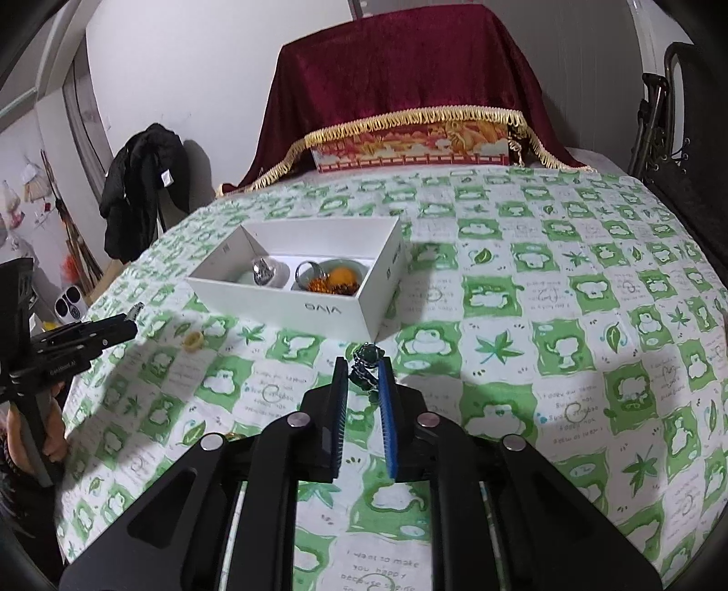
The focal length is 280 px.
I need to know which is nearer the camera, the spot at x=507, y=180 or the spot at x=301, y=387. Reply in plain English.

Going with the spot at x=301, y=387.

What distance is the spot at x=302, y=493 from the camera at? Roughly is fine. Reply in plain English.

Its depth is about 0.12 m.

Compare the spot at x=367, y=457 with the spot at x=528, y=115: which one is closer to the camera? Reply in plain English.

Closer: the spot at x=367, y=457

